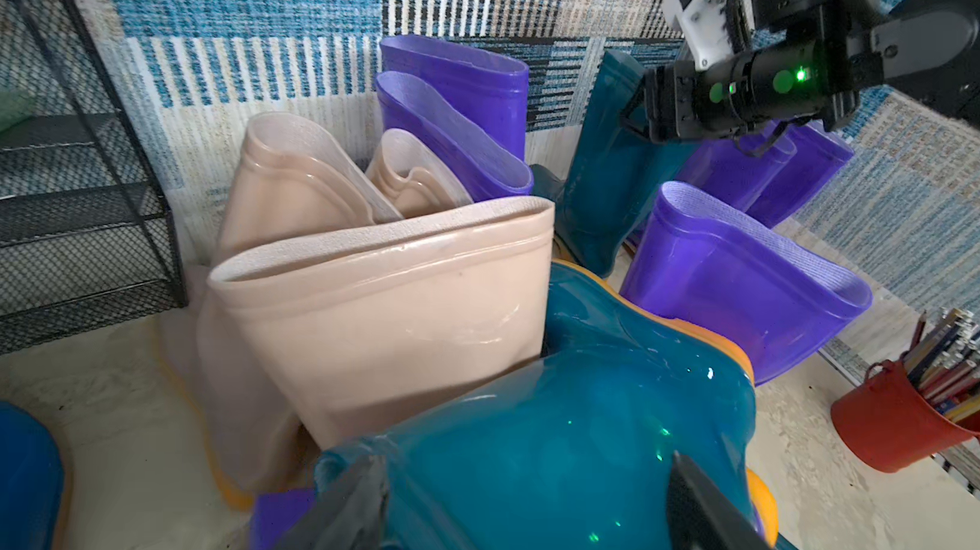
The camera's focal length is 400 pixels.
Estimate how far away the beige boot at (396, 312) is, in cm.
19.9
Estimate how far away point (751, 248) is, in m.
0.299
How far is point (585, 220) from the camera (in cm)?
59.1
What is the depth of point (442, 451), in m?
0.160
